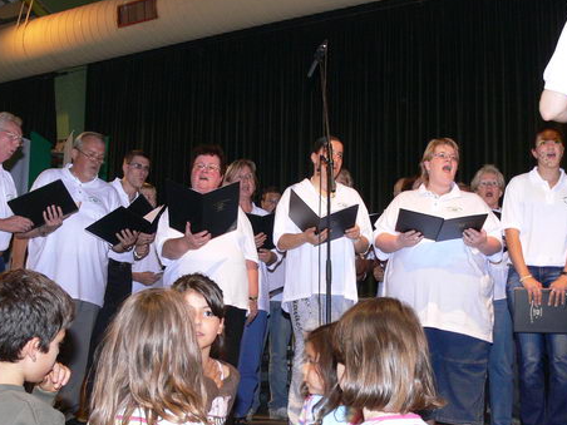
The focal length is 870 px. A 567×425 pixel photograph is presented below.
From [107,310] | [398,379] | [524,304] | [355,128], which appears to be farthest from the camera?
[355,128]

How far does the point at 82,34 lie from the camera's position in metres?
8.92

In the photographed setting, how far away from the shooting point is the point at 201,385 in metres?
1.70

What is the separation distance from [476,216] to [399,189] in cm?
157

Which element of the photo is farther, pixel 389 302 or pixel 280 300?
pixel 280 300

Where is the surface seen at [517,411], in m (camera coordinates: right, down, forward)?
(1.38, 1.18, 5.10)

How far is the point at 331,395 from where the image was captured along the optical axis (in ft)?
6.64

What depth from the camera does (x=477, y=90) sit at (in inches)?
302

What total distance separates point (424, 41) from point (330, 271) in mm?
4849

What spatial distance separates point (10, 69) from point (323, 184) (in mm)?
6416

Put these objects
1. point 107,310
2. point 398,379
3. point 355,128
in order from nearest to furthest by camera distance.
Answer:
1. point 398,379
2. point 107,310
3. point 355,128

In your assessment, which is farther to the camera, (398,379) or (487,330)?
(487,330)

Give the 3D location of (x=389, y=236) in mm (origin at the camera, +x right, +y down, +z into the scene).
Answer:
(490, 111, 4016)

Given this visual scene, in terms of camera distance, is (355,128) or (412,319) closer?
(412,319)

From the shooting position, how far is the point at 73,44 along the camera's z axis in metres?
9.00

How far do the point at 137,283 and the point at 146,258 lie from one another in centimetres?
19

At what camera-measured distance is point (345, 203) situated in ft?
14.0

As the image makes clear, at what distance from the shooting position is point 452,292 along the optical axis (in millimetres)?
3951

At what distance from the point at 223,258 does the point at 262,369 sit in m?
3.34

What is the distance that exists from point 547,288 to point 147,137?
6639 mm

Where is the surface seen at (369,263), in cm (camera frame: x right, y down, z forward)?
(53, 32, 535)

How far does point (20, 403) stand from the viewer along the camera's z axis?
68.4 inches

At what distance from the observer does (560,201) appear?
4.07 metres
